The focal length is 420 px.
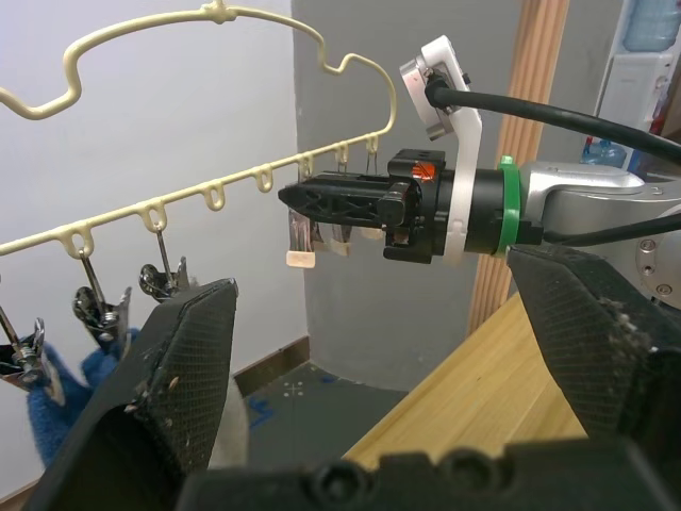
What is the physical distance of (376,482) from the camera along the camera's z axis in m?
0.054

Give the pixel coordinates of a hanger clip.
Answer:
[299,243]

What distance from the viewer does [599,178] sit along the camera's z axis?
0.623 feet

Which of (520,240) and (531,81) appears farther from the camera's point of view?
(531,81)

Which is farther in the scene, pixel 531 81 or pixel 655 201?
pixel 531 81

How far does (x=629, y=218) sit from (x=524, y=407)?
0.259 metres

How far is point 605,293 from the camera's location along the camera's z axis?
0.233 feet

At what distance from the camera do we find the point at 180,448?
0.222 ft

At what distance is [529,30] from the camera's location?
40.9 centimetres

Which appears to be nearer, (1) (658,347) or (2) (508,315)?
(1) (658,347)

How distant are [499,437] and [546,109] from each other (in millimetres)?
285

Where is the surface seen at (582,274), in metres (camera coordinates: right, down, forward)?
(0.044, 0.003, 0.078)

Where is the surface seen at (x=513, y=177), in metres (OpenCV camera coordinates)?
(0.082, -0.038, 0.203)

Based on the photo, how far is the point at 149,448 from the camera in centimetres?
6.4

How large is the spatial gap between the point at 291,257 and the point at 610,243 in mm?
163

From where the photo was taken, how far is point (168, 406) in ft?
0.214

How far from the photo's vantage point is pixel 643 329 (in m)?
0.062

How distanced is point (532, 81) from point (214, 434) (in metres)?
0.461
